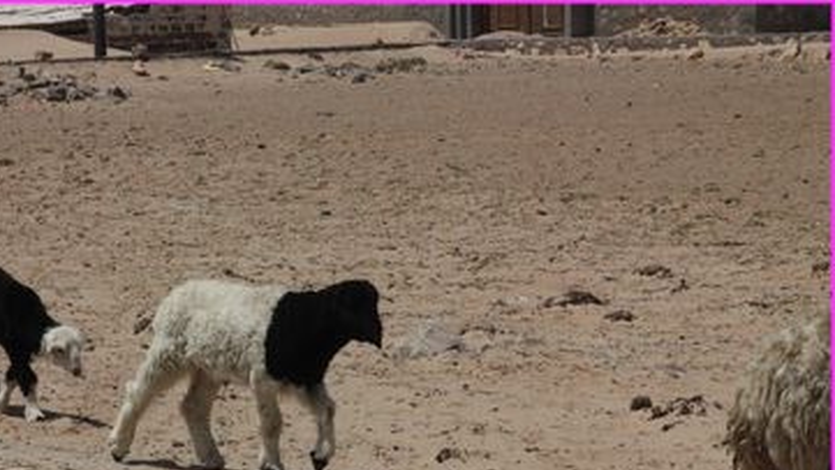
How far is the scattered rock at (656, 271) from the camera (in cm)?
1545.3
